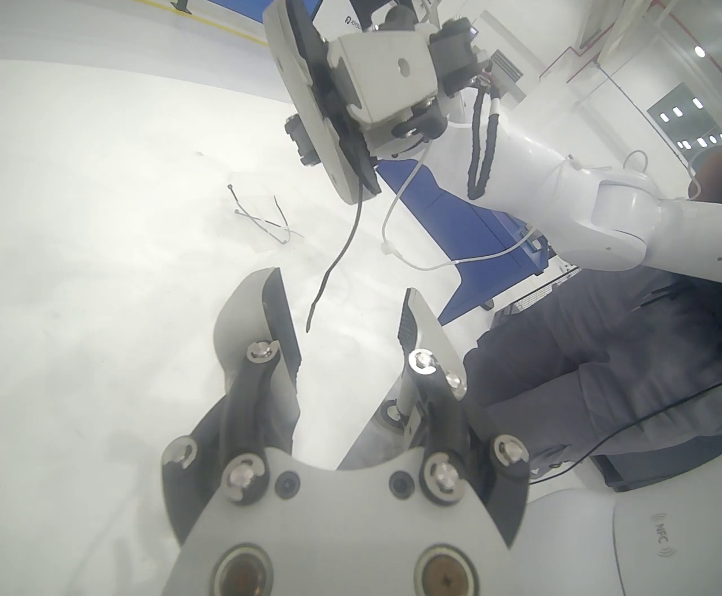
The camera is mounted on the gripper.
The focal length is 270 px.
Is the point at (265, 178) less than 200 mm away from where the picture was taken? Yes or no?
no
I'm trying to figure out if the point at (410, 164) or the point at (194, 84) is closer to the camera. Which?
the point at (194, 84)
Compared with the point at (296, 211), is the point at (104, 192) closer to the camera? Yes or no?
yes
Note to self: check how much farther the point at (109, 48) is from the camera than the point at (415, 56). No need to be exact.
around 1261 mm
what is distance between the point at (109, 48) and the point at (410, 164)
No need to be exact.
around 1960 mm
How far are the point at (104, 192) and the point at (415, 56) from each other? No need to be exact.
around 327 mm
